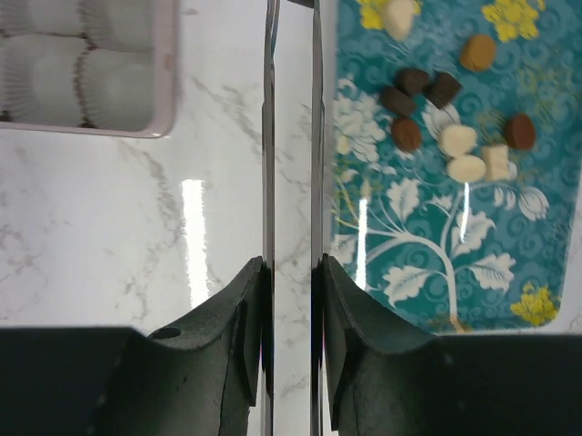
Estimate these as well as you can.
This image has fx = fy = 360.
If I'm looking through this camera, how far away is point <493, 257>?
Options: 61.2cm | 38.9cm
38.9cm
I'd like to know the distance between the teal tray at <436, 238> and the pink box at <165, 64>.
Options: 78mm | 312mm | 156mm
312mm
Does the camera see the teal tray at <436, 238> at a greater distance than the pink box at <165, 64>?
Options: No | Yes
Yes
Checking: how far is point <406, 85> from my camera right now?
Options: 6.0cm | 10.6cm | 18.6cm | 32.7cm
32.7cm
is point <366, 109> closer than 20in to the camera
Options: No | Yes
Yes
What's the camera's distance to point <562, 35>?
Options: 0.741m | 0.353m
0.353m
